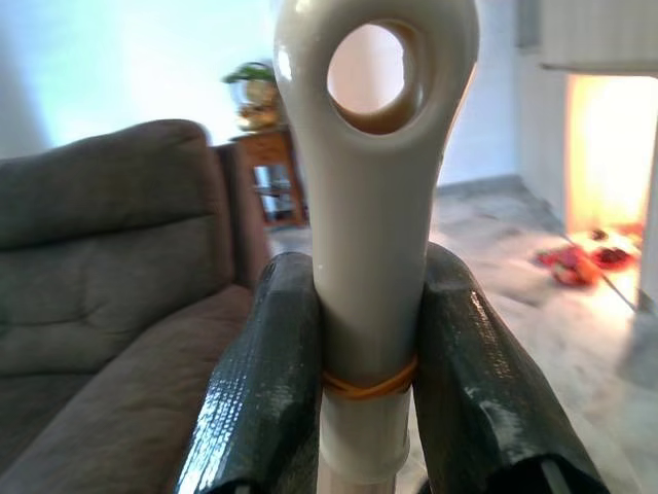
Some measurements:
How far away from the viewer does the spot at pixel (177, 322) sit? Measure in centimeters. 83 centimetres.
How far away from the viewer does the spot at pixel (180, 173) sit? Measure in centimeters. 86 centimetres.
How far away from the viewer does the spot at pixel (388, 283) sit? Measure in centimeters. 7 centimetres.
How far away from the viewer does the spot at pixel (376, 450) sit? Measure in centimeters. 9 centimetres.
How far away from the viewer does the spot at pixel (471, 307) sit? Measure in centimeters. 7 centimetres.
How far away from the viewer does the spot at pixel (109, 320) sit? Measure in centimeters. 88 centimetres.
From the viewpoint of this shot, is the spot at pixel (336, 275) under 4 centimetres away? No.
